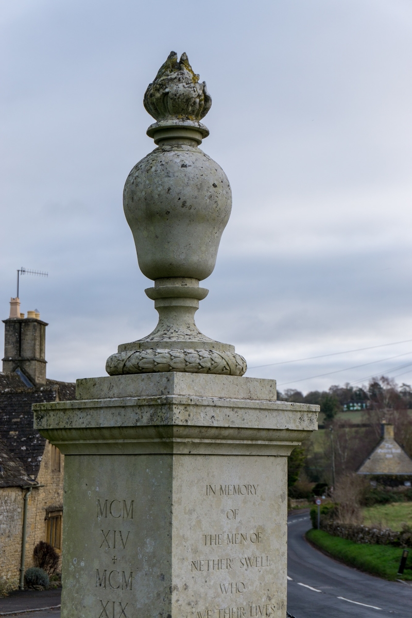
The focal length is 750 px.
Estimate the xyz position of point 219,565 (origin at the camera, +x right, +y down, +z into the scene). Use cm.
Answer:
(6, 109, 316)

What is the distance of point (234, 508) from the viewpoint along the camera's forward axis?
327cm

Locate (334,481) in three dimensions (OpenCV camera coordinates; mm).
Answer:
(11090, 14868, 64438)

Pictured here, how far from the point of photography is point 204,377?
3.23m

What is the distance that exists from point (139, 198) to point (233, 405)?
1.08 m

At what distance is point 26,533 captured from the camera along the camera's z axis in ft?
82.2

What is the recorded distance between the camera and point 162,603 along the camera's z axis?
9.85ft

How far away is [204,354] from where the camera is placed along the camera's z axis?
3.32 meters

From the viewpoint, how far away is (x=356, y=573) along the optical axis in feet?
108

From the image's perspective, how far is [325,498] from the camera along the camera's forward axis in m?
60.8

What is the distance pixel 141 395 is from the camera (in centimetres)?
322

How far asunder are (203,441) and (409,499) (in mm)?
56449

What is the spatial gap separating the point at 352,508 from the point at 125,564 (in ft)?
143

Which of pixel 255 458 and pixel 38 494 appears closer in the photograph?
pixel 255 458

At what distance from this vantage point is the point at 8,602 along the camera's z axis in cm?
2180

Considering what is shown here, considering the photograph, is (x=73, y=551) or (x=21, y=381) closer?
(x=73, y=551)

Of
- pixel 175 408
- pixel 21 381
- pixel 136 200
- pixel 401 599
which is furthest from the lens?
pixel 21 381

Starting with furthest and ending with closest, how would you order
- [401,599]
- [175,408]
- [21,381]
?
[21,381] > [401,599] > [175,408]

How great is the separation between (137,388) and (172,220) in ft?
2.60

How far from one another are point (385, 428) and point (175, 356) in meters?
65.3

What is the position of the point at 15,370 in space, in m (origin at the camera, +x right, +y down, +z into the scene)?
(-8.15, 2.61, 31.97)

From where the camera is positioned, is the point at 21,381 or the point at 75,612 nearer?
the point at 75,612

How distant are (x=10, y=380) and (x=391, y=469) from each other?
133ft
